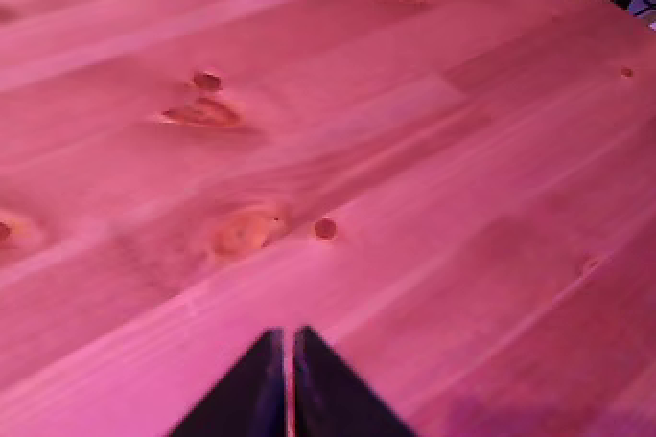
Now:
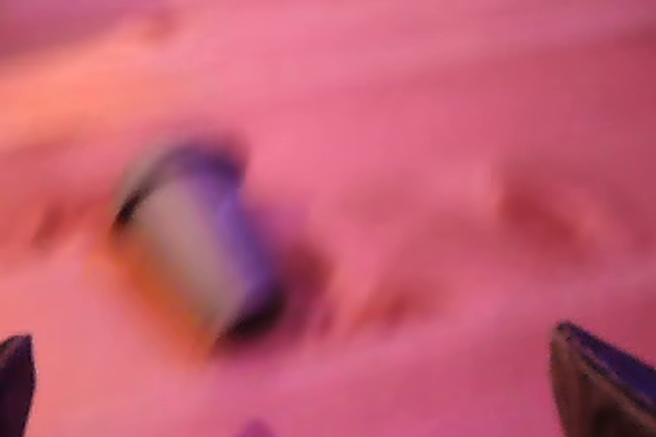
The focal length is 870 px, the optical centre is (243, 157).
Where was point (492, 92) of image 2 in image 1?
out of view
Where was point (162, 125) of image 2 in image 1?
out of view
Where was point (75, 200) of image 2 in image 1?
out of view
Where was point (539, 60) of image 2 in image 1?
out of view
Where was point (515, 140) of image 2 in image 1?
out of view
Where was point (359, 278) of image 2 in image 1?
out of view
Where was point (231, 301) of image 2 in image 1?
out of view
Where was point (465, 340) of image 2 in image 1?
out of view
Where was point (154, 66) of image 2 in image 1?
out of view
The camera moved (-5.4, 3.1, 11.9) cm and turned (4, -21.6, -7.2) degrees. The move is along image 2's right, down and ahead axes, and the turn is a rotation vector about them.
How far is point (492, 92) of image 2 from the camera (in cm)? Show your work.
Same point in image 1: out of view, so can't triangulate
Depth by eye ≈ 27.6 cm
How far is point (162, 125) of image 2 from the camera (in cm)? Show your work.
Same point in image 1: out of view, so can't triangulate
Depth by eye ≈ 25.1 cm
